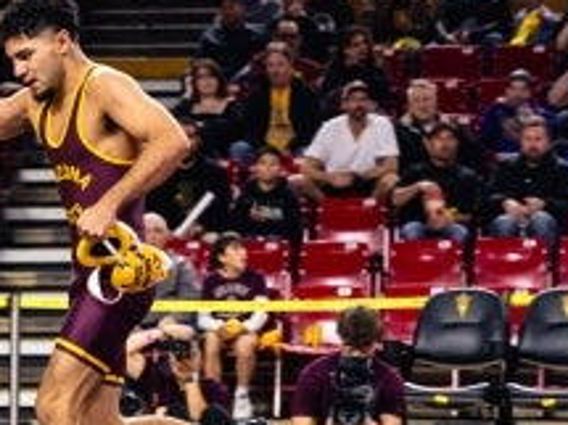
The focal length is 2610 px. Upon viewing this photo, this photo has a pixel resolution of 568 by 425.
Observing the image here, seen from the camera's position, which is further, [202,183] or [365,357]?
[202,183]

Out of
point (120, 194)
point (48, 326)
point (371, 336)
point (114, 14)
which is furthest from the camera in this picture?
point (114, 14)

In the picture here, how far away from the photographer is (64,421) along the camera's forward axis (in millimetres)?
8175

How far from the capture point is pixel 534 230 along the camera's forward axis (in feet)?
53.7

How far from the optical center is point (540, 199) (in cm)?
1659

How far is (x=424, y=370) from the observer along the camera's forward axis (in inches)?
618

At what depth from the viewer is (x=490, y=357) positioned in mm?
15057

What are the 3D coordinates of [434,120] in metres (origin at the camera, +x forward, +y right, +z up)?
(17.52, 1.00, 0.62)

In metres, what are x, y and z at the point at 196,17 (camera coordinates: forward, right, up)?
(21.34, -0.71, 1.60)

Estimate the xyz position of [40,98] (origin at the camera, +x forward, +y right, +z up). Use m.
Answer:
(8.48, -0.79, 0.37)

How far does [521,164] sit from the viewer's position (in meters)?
16.8

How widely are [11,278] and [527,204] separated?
358cm

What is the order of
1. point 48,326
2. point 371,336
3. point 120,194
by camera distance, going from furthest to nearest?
point 48,326
point 371,336
point 120,194

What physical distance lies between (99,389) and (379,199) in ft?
28.7

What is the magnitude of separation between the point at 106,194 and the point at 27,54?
1.76 feet

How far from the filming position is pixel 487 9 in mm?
19702

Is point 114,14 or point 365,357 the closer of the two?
point 365,357

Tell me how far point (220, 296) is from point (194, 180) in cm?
162

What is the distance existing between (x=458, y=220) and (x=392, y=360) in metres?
1.94

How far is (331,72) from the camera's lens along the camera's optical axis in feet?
60.8

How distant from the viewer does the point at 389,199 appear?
55.8 ft

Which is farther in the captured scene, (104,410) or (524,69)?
(524,69)

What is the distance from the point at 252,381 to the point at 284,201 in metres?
1.37
